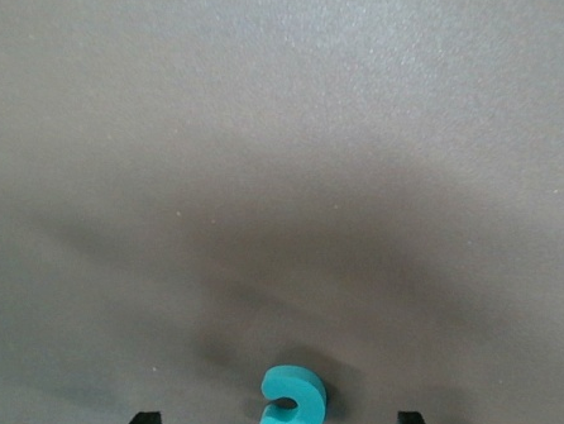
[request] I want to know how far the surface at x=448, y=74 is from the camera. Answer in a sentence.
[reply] That's 13.9 centimeters.
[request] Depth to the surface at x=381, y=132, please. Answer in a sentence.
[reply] It's roughly 14.4 centimeters from the lens.
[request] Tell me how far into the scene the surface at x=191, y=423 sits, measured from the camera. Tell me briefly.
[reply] Somewhere near 17.0 centimeters.
